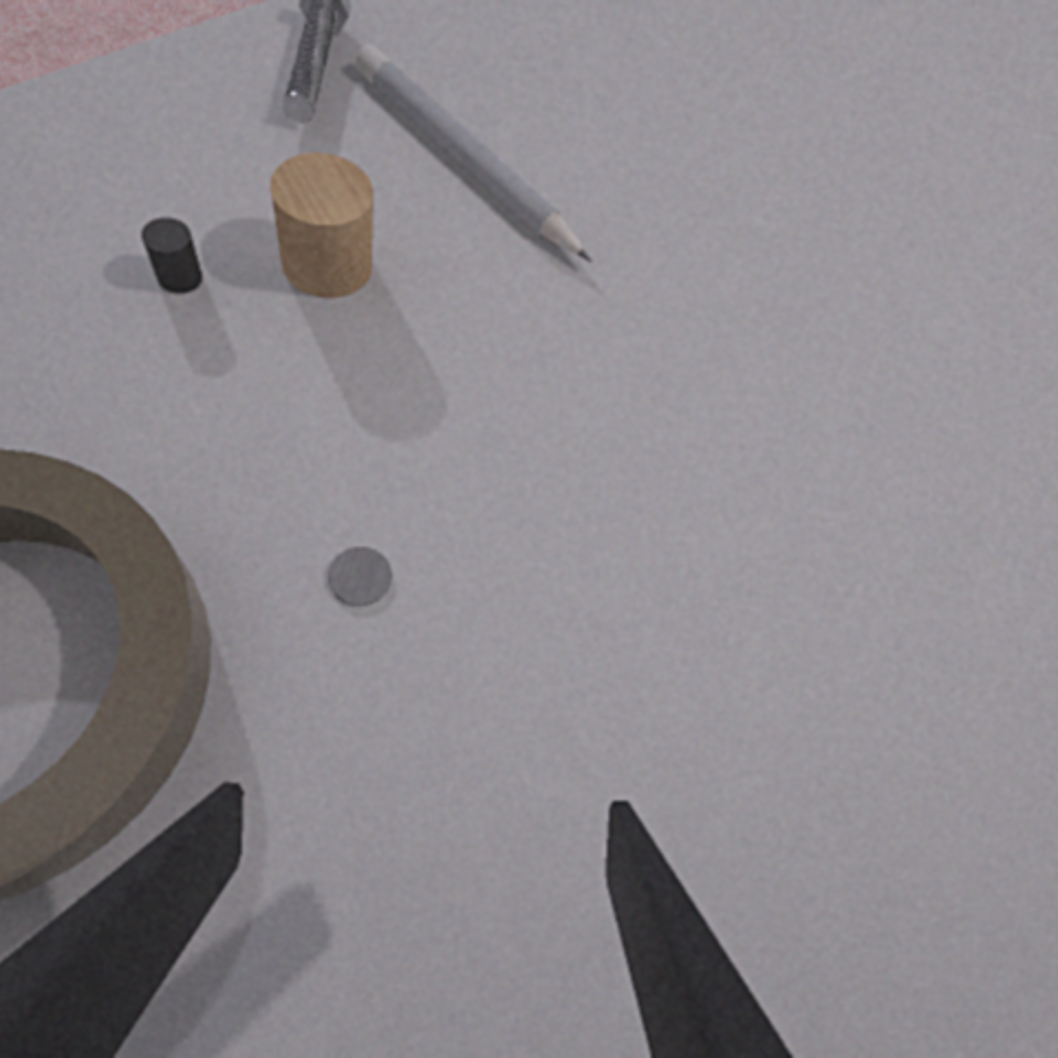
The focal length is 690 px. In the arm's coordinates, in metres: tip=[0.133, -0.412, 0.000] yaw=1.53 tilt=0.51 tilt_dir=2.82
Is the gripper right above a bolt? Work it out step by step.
Bolt: pixel (314, 56)
Where the gripper would land: (406, 834)
Gap right in the image ≈ -0.065 m
Gap up in the image ≈ 0.283 m
Image right, in the arm's axes = (cos(yaw), sin(yaw)) = (cos(1.53), sin(1.53)) = (0.041, 0.999)
Image up, in the arm's axes = (-sin(yaw), cos(yaw)) = (-0.999, 0.041)
Move = gap right × image right + gap up × image up = -0.065 × (0.041, 0.999) + 0.283 × (-0.999, 0.041) = (-0.285, -0.053) m
Target = tip + move = (0.133, -0.412) + (-0.285, -0.053) = (-0.152, -0.465) m
Distance to move = √((-0.285)² + (-0.053)²) = 0.290 m
Lined up (within 0.02 m)? 0.290 ≥ 0.02, so no
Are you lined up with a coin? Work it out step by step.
Coin: pixel (360, 576)
Where the gripper would land: (406, 834)
Gap right in the image ≈ -0.020 m
Gap up in the image ≈ 0.069 m
Image right, in the arm's axes = (cos(yaw), sin(yaw)) = (cos(1.53), sin(1.53)) = (0.041, 0.999)
Image up, in the arm's axes = (-sin(yaw), cos(yaw)) = (-0.999, 0.041)
Move = gap right × image right + gap up × image up = -0.020 × (0.041, 0.999) + 0.069 × (-0.999, 0.041) = (-0.070, -0.017) m
Target = tip + move = (0.133, -0.412) + (-0.070, -0.017) = (0.063, -0.429) m
Distance to move = √((-0.070)² + (-0.017)²) = 0.072 m
Lined up (within 0.02 m)? 0.072 ≥ 0.02, so no
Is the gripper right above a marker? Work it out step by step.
Marker: pixel (466, 148)
Where the gripper would land: (406, 834)
Gap right in the image ≈ 0.000 m
Gap up in the image ≈ 0.251 m
Image right, in the arm's axes = (cos(yaw), sin(yaw)) = (cos(1.53), sin(1.53)) = (0.041, 0.999)
Image up, in the arm's axes = (-sin(yaw), cos(yaw)) = (-0.999, 0.041)
Move = gap right × image right + gap up × image up = 0.000 × (0.041, 0.999) + 0.251 × (-0.999, 0.041) = (-0.251, 0.010) m
Target = tip + move = (0.133, -0.412) + (-0.251, 0.010) = (-0.118, -0.402) m
Distance to move = √((-0.251)² + 0.010²) = 0.251 m
Lined up (within 0.02 m)? 0.251 ≥ 0.02, so no
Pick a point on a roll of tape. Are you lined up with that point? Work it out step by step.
Roll of tape: pixel (93, 776)
Where the gripper would land: (406, 834)
Gap right in the image ≈ -0.070 m
Gap up in the image ≈ 0.009 m
Image right, in the arm's axes = (cos(yaw), sin(yaw)) = (cos(1.53), sin(1.53)) = (0.041, 0.999)
Image up, in the arm's axes = (-sin(yaw), cos(yaw)) = (-0.999, 0.041)
Move = gap right × image right + gap up × image up = -0.070 × (0.041, 0.999) + 0.009 × (-0.999, 0.041) = (-0.012, -0.070) m
Target = tip + move = (0.133, -0.412) + (-0.012, -0.070) = (0.121, -0.482) m
Distance to move = √((-0.012)² + (-0.070)²) = 0.071 m
Lined up (within 0.02 m)? 0.071 ≥ 0.02, so no
